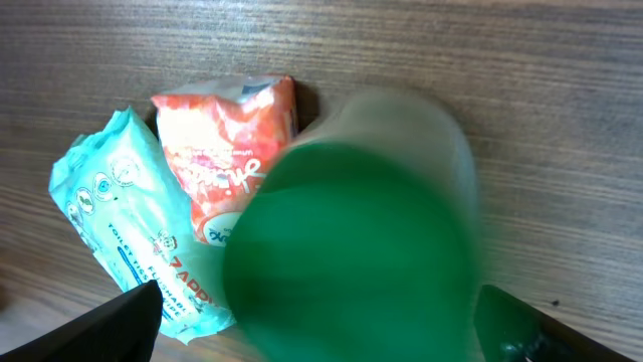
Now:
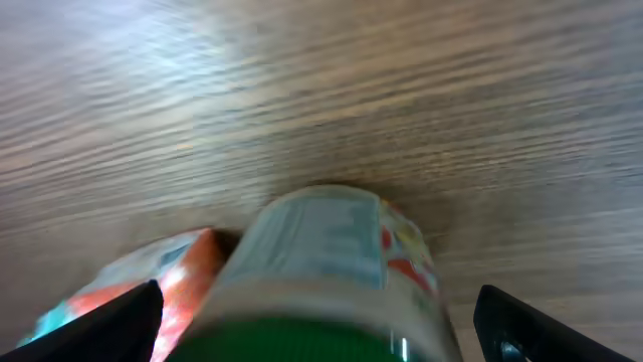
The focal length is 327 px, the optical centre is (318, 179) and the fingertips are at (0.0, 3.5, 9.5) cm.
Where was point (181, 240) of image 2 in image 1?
[260, 80]
